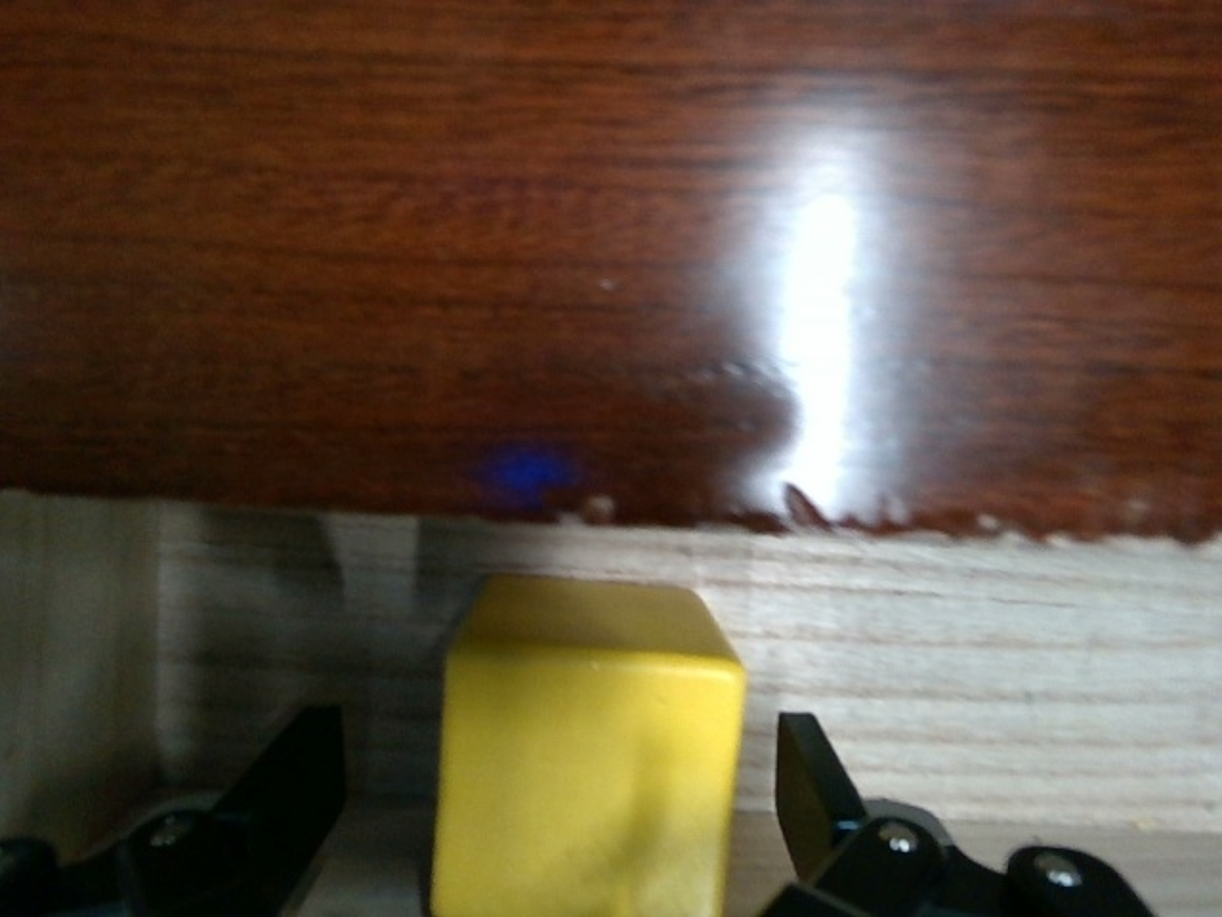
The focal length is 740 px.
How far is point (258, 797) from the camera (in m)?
0.116
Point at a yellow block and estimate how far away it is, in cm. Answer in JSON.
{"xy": [592, 725], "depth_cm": 12.3}
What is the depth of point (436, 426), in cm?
8.0
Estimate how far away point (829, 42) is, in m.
0.080
